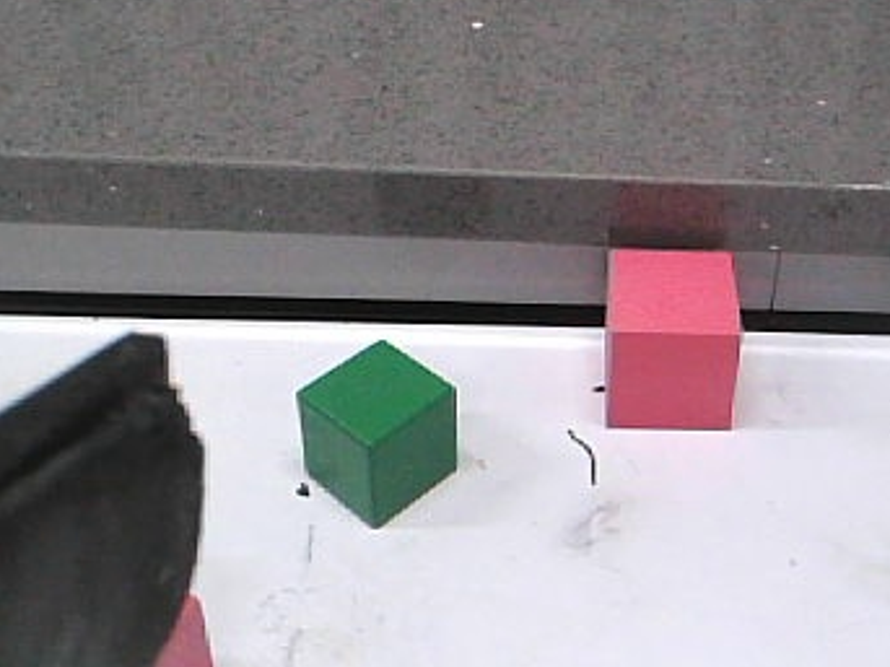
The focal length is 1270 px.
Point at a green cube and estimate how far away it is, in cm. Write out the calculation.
Location: (380, 416)
Opposite edges: (315, 476), (442, 382)
Size in pixels = √((442 - 315)² + (476 - 382)²) = 158 px
Physical size ≈ 6.9 cm
Distance = focal length · physical size / size in pixels = 1270 · 6.9 / 158 = 55.5 cm
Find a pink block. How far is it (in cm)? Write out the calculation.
Location: (675, 307)
Opposite edges: (673, 253), (673, 426)
Size in pixels = 426 - 253 = 173 px
Physical size ≈ 8.1 cm
Distance = focal length · physical size / size in pixels = 1270 · 8.1 / 173 = 59.5 cm
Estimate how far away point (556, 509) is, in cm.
55.4
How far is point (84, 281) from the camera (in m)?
0.644
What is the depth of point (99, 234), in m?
0.625
